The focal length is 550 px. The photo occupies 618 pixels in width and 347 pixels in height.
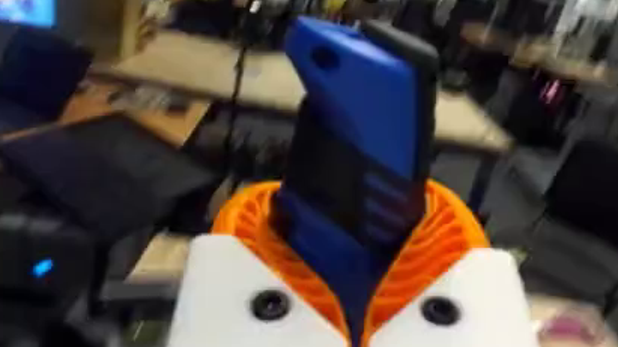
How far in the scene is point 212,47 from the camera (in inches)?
104.23

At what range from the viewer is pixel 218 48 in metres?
2.64

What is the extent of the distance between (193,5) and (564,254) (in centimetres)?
281.2

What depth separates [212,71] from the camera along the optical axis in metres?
2.24

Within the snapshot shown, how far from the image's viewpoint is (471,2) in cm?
452.7

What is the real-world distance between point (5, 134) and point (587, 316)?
1343 millimetres

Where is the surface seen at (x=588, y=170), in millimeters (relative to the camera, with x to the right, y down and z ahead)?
(998, -10, 1901)

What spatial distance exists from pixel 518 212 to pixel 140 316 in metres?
3.10

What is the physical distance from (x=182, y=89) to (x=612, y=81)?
9.405 ft

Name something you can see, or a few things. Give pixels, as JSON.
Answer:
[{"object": "blue screwdriver", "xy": [355, 164]}]

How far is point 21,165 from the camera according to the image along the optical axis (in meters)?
1.05

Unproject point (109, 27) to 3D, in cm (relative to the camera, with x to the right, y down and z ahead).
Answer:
(-70.9, -52.1, 200.1)

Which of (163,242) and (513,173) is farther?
(513,173)

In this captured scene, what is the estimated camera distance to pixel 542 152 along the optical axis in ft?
13.04

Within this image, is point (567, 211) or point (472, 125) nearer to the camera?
point (567, 211)

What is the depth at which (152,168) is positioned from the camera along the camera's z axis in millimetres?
1120

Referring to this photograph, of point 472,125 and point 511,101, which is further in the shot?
point 511,101

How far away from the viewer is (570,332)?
2.864 feet
